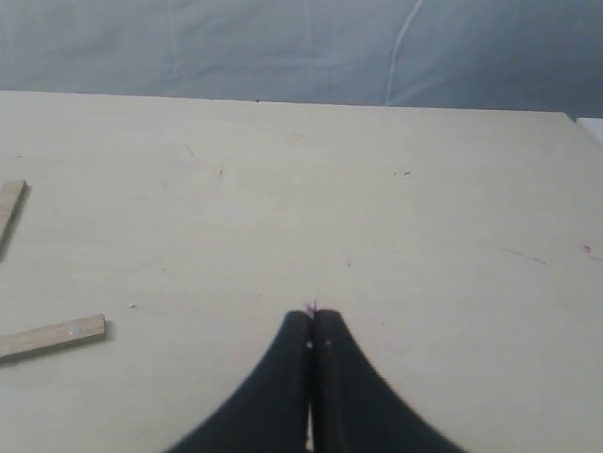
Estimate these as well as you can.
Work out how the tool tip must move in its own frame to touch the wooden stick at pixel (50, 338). 17.3 cm left, 11.6 cm down, 17.9 cm forward
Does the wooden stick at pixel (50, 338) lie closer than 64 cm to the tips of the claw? Yes
